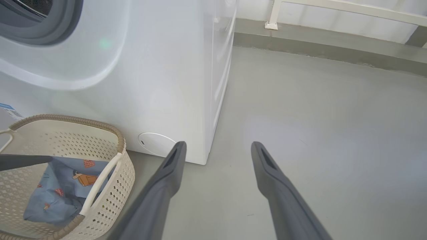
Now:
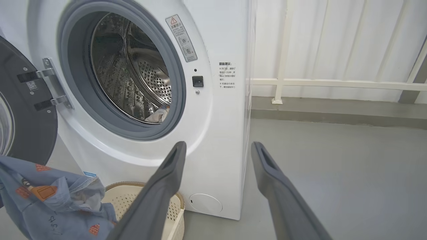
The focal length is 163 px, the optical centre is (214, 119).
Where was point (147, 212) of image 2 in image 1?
on the gripper
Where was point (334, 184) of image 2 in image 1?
[323, 126]
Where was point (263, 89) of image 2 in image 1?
[256, 10]
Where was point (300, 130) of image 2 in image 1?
[293, 64]
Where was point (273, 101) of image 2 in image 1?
[266, 25]
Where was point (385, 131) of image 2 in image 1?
[385, 74]
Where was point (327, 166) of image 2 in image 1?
[318, 106]
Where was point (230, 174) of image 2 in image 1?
[189, 104]
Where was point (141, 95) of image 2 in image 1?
out of view
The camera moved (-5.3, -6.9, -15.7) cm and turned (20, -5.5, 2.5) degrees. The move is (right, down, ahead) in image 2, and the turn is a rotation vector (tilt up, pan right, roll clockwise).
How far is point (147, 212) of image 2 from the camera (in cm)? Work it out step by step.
Same point in image 1: it moves with the camera, so can't triangulate
Depth: about 5.9 cm
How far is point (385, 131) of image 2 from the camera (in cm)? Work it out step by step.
Same point in image 1: (385, 74)
Lens distortion: too large to triangulate
Depth: about 84.0 cm
